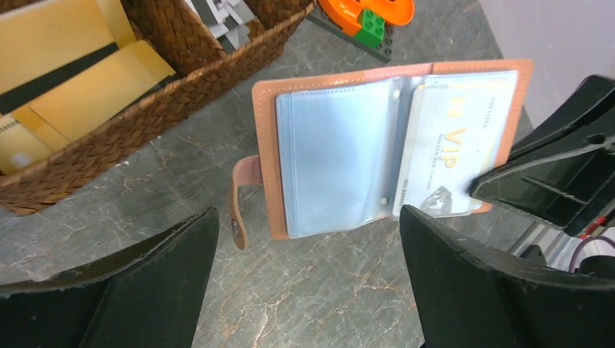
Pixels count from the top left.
Give the 3D distance separating the spot at 473,280 and the spot at 315,153. Use millimeters.
Roughly 105mm.
How far is it from the spot at 258,289 over to the spot at 447,18 in millimeters?
Roughly 506mm.
Checking: how far is the spot at 361,172 from my camera right now in millimeters?
Roughly 182mm.
From this vantage point, how far off is the spot at 447,18 in millimeters?
Roughly 509mm.
Give me the range from the camera to the spot at 315,153. Use millimeters.
Roughly 169mm.
How far off is the spot at 473,280 from whoever took this picture in millimeters?
Roughly 80mm.
Relative to the camera, is the spot at 15,228 farther off than the spot at 258,289? Yes or no?
No.
Depth to the spot at 48,252, please. Use millimeters.
Roughly 202mm.
